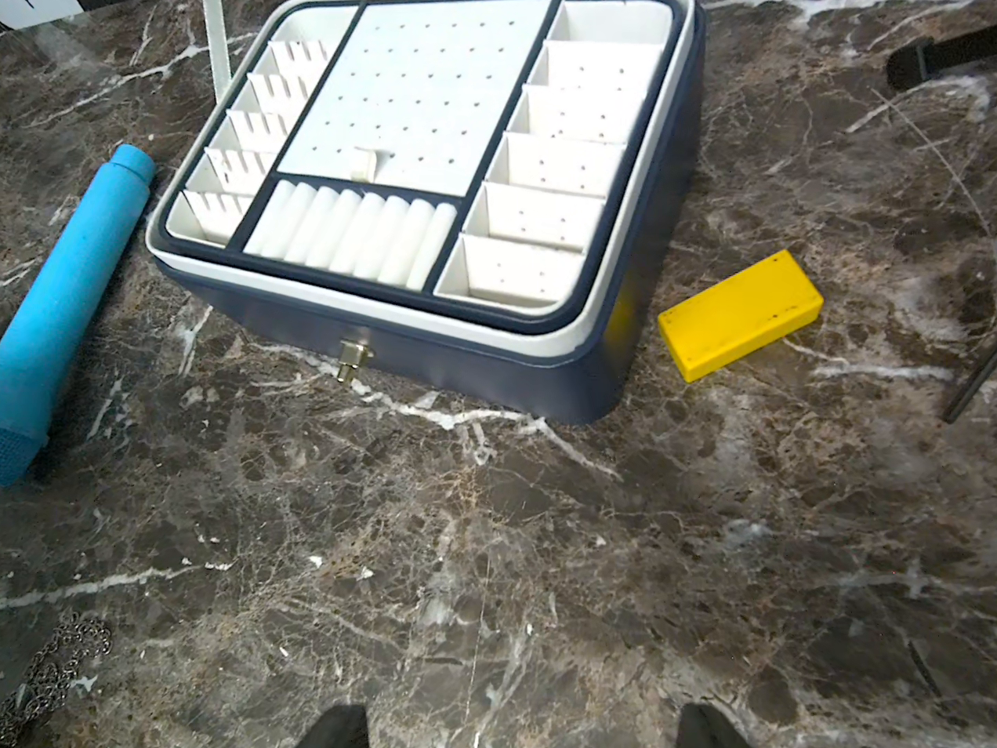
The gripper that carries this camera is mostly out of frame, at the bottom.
- What lateral offset do the fingertips have to make up to be aligned with the small metal clasp at pixel (351, 357)?
(1) right by 8 cm
(2) left by 8 cm
- 2
- Given the gripper's current pointing direction, how far ahead of the fingertips is the small metal clasp at pixel (351, 357)?
(1) 17 cm
(2) 9 cm
(3) 31 cm
(4) 5 cm
- 1
